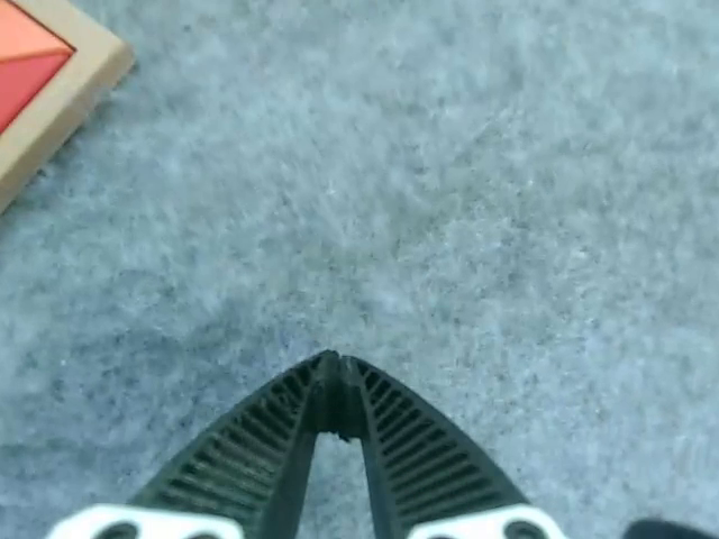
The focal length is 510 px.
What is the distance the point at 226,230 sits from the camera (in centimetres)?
14.2

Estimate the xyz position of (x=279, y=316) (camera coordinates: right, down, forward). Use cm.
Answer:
(-2.6, 1.3, 13.7)

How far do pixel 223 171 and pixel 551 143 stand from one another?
0.305 ft

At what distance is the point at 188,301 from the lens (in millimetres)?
139

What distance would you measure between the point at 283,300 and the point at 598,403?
0.086 metres

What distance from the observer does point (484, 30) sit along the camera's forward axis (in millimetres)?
149

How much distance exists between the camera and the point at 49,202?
0.146 metres

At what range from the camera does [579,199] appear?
0.139m

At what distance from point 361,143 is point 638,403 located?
0.332 feet

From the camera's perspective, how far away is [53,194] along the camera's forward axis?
0.146 meters

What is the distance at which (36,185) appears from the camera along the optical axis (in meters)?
0.147

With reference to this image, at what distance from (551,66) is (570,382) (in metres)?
0.088

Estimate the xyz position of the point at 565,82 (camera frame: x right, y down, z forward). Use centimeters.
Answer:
(5.4, -5.3, 14.4)

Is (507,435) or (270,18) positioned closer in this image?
(507,435)

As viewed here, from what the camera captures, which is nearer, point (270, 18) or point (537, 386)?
point (537, 386)

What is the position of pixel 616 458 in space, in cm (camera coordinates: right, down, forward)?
(6.1, 4.7, 12.7)

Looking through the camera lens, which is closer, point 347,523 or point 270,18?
point 347,523

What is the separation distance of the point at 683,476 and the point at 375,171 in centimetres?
11.2

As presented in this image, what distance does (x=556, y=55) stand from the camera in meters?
0.146

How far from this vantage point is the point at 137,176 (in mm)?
146

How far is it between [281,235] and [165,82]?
5.9 cm
